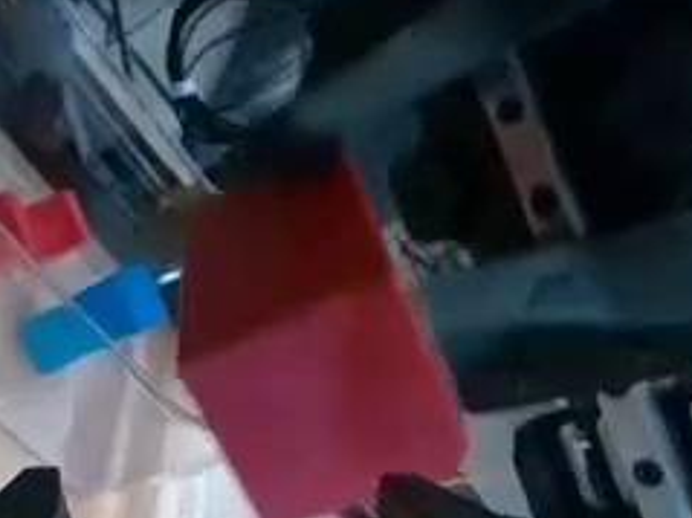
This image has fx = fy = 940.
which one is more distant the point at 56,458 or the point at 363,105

The point at 56,458

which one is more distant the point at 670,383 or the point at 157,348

The point at 157,348

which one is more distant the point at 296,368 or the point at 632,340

The point at 632,340

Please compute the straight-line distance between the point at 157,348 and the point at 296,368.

Around 447 millimeters

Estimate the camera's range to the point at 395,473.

Around 121 millimeters

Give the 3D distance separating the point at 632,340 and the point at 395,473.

Around 75 millimeters

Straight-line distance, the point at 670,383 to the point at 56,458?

Around 300 millimeters

